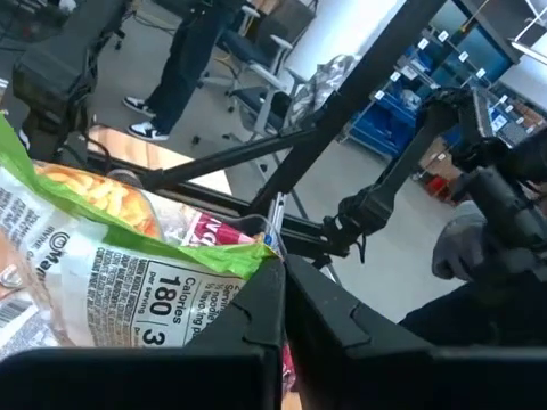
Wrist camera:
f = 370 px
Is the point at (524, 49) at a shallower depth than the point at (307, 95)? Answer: Nope.
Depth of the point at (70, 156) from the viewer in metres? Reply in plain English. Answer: Depth: 0.49 m.
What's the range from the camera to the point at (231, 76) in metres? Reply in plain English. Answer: Maybe 3.80 m.
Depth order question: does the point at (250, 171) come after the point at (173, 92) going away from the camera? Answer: Yep.
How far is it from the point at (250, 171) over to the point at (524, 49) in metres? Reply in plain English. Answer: Approximately 4.43 m.
